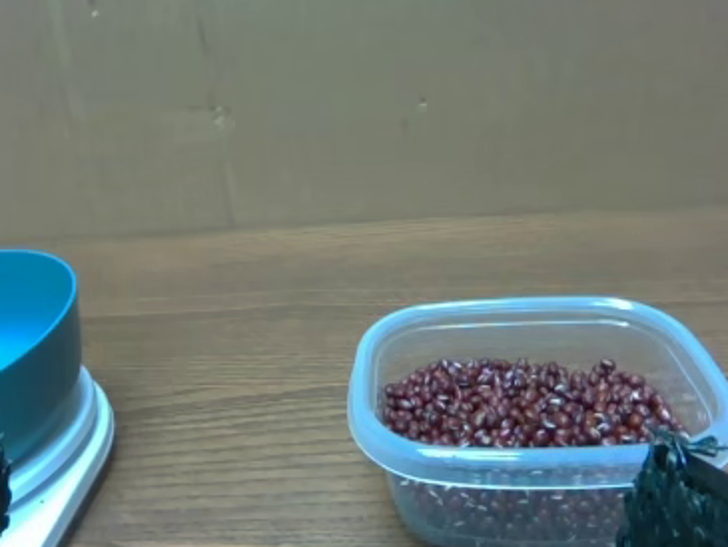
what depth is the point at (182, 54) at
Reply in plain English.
About 22.4 in from the camera.
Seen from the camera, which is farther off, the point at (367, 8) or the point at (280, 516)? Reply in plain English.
Looks like the point at (367, 8).
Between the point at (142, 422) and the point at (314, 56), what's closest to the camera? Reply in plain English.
The point at (142, 422) is the nearer one.
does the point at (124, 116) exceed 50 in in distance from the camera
no
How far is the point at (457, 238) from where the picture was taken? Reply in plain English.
Roughly 23.2 in from the viewpoint.
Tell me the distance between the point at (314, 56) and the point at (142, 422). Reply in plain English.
roughly 13.5 in
